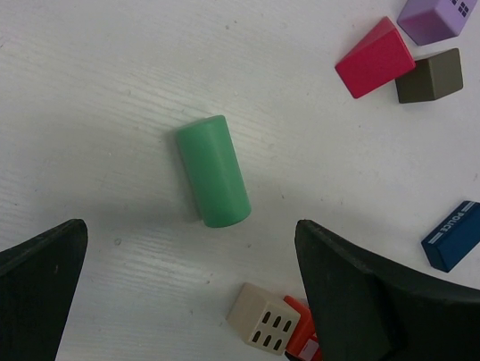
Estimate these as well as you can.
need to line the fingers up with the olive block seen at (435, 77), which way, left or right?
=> right
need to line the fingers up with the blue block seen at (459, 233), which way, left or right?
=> right
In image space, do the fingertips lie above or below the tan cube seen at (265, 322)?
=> above
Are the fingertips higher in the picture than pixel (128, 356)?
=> yes
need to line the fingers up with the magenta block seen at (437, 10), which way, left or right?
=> right
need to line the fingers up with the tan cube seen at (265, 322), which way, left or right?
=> right
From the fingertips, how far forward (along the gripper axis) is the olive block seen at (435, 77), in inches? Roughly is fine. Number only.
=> 5
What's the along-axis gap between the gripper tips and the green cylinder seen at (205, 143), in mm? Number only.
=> 58
